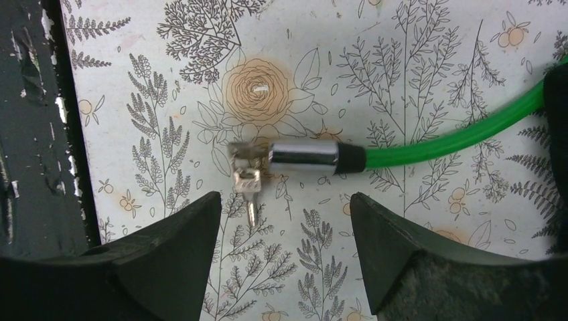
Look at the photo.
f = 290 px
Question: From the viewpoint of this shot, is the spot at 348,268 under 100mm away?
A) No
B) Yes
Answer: A

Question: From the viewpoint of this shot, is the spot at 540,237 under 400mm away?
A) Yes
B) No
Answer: A

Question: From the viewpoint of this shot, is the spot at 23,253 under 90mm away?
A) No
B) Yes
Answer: A

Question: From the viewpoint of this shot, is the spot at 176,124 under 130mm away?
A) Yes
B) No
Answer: B

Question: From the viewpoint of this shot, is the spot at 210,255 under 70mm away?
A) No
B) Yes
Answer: A

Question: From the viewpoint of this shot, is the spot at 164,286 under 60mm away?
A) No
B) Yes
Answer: A

